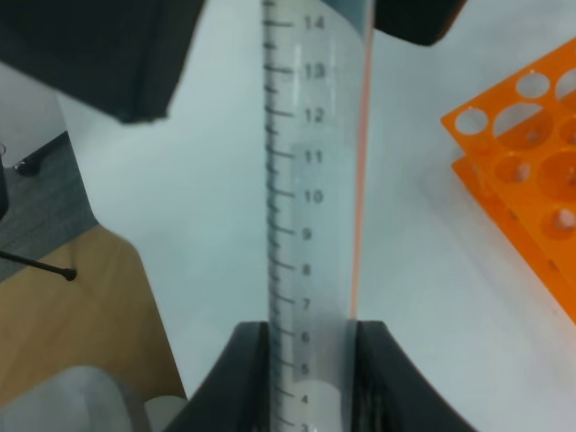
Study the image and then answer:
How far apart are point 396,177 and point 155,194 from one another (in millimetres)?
186

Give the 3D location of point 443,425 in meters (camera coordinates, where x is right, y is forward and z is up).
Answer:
(0.021, 0.081, -0.028)

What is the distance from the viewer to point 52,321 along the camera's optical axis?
5.325 feet

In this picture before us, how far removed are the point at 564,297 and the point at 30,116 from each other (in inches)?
63.98

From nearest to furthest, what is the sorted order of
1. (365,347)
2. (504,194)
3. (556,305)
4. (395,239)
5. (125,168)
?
1. (365,347)
2. (504,194)
3. (556,305)
4. (395,239)
5. (125,168)

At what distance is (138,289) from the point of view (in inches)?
61.66

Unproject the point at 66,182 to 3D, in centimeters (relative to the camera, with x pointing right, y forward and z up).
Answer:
(-67.1, 183.7, 10.2)

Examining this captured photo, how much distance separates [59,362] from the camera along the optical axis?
61.20 inches

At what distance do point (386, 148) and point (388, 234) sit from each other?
61mm

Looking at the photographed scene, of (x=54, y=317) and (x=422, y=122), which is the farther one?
(x=54, y=317)

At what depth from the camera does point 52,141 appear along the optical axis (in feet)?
5.957

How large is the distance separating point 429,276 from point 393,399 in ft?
0.894

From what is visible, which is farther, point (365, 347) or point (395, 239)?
point (395, 239)

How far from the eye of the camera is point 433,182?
37.7cm

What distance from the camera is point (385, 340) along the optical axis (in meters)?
0.107

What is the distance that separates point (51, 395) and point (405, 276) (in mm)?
440

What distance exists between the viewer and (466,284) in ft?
1.135

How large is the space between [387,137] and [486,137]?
0.347ft

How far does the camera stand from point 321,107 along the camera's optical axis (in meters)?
0.093

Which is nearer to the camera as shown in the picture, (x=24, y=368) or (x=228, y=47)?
(x=228, y=47)

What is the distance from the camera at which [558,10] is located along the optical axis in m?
0.394

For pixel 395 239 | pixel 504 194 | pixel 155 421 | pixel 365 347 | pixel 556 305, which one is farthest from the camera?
pixel 155 421

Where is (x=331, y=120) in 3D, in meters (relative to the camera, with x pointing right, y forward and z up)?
(0.007, 0.094, 0.015)
